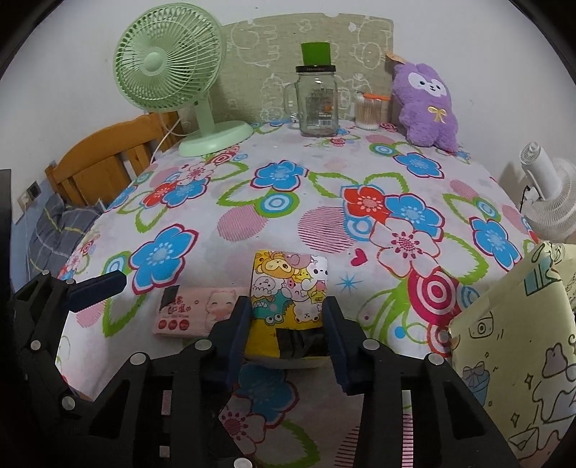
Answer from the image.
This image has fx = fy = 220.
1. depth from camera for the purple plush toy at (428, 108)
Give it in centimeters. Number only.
29.3
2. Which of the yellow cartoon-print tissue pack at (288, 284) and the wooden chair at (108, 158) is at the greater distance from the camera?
wooden chair
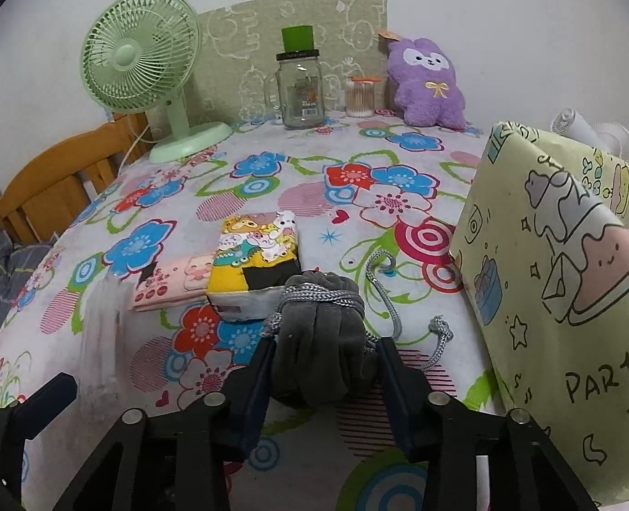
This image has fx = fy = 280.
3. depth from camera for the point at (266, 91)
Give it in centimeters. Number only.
52.4
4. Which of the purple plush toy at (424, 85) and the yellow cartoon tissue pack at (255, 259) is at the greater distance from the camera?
purple plush toy
